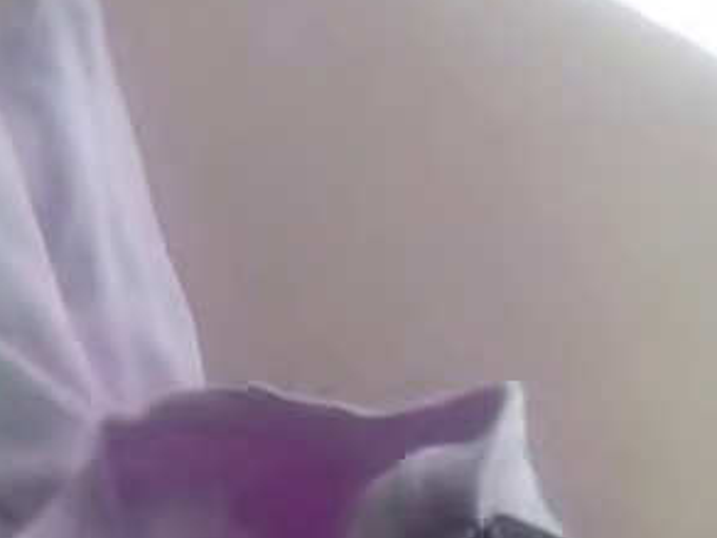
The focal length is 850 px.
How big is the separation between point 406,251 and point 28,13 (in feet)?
0.992

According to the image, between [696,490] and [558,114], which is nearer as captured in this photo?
[696,490]

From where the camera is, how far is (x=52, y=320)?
13.51 inches

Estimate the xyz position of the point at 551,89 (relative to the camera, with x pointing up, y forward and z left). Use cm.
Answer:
(10.1, 45.4, -10.5)

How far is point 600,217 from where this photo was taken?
0.406 meters

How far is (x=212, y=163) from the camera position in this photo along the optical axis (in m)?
0.447

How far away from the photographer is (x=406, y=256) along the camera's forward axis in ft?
1.325

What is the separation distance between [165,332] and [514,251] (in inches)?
6.58

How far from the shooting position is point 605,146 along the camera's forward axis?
0.429m

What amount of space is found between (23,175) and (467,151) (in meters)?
0.229

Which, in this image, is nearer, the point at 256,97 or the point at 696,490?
the point at 696,490

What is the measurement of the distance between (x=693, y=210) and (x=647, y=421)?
0.121 meters

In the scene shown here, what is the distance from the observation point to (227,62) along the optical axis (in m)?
0.487

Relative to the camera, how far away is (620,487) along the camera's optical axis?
33.3 centimetres

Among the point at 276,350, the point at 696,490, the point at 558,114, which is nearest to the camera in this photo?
the point at 696,490

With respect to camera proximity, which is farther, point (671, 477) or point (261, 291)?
point (261, 291)

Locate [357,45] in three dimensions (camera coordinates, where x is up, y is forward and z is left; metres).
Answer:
(0.131, 0.485, 0.003)

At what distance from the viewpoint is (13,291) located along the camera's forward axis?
0.346 metres

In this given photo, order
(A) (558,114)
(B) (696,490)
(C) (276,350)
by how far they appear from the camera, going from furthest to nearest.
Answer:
(A) (558,114) > (C) (276,350) > (B) (696,490)

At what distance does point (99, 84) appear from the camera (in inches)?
18.69

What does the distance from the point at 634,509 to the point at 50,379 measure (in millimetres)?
247

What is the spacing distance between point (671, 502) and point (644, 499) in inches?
0.47

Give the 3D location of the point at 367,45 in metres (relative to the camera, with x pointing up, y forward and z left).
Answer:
(0.131, 0.485, -0.003)
